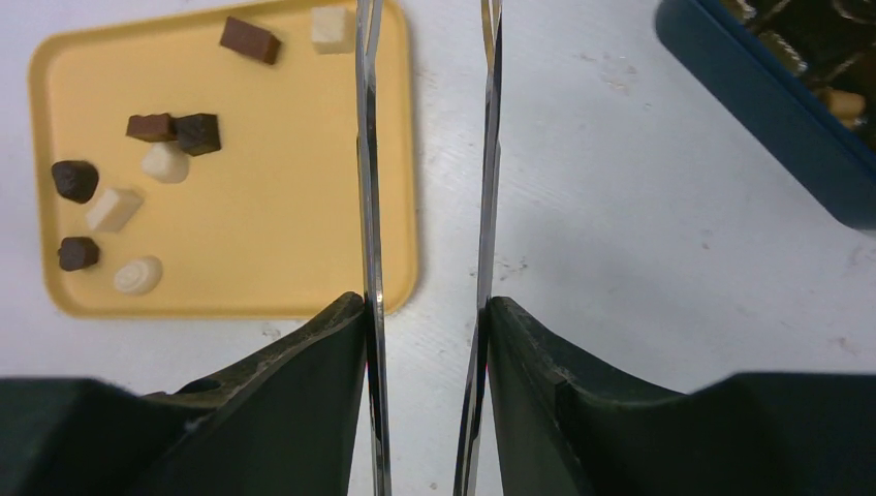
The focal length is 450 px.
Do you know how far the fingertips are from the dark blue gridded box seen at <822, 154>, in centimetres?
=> About 22.3cm
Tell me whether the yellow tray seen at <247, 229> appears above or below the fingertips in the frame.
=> Above
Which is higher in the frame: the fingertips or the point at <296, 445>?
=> The fingertips
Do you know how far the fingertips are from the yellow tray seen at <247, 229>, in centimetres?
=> About 22.7cm
